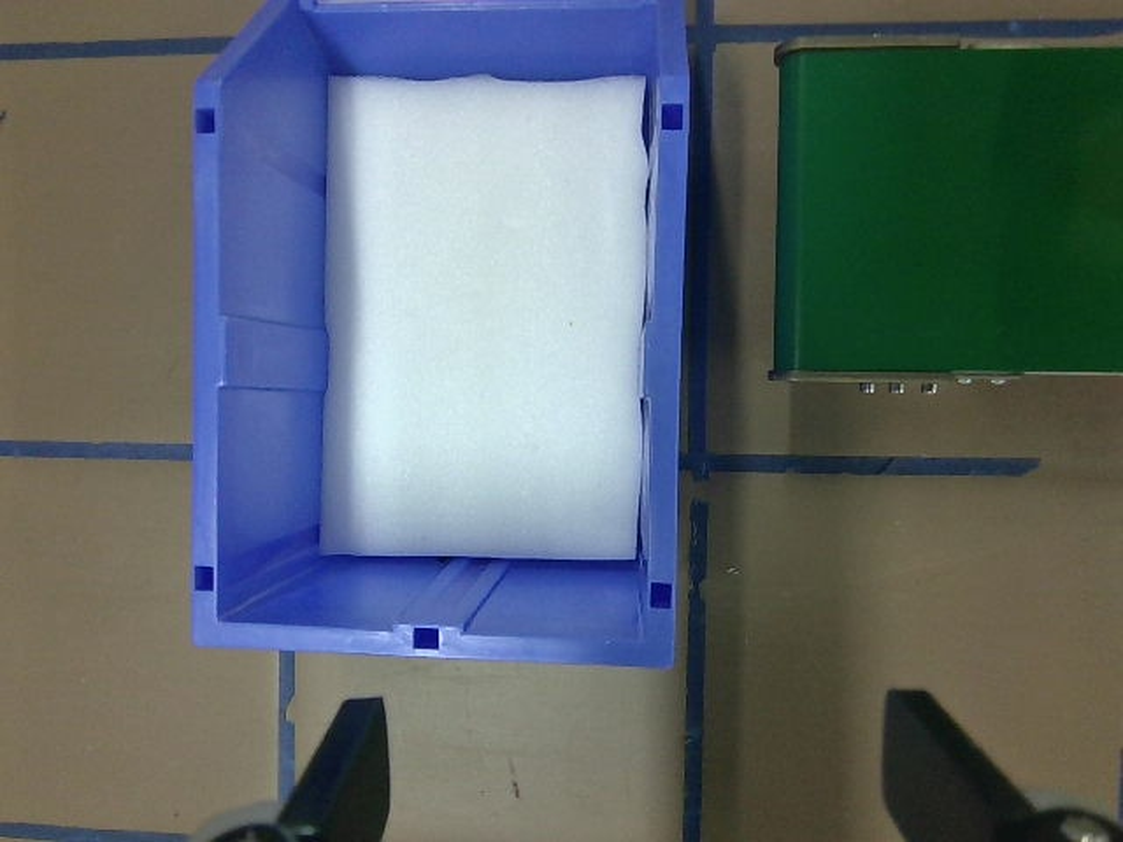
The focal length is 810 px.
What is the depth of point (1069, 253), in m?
0.366
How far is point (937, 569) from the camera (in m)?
0.444
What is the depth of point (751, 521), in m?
0.452
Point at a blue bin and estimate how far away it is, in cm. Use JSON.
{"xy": [267, 588], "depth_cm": 37.6}
